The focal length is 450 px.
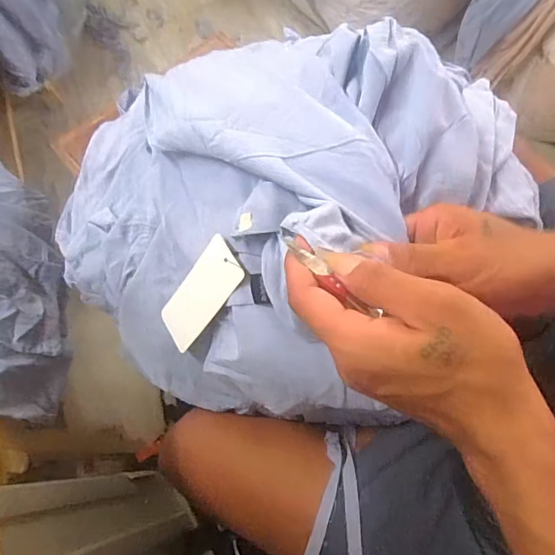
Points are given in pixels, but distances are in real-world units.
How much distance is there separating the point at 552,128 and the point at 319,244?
41.29 inches

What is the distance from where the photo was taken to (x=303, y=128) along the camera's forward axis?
35.1 centimetres

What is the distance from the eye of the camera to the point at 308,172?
0.335 meters

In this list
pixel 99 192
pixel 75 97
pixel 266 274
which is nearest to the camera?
pixel 266 274

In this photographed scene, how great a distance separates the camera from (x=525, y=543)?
21.2 cm

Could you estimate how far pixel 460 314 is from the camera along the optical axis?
21.4cm

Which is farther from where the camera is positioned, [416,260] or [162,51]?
[162,51]

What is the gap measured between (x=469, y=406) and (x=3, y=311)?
0.583 m

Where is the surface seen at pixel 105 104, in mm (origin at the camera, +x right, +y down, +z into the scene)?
(-478, -479, 1333)

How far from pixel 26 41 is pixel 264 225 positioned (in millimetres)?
883

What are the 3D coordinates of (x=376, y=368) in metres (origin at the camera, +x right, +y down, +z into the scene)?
(0.049, 0.045, 0.217)

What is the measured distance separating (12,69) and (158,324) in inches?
31.61

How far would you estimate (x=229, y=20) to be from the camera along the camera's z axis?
1.398 meters

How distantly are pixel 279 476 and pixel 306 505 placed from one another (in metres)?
0.037

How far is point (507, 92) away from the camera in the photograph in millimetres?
1132

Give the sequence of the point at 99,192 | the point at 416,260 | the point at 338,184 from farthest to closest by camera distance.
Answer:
the point at 99,192, the point at 338,184, the point at 416,260

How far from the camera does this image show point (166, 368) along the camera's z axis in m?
0.466

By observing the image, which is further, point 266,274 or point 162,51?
point 162,51

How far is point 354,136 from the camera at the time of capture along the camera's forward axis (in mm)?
330

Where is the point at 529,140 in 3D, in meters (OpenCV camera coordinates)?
(0.647, -0.348, 1.154)

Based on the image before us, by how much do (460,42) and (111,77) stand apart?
94.6cm

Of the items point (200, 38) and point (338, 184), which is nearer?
point (338, 184)

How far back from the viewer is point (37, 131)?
126.3 centimetres
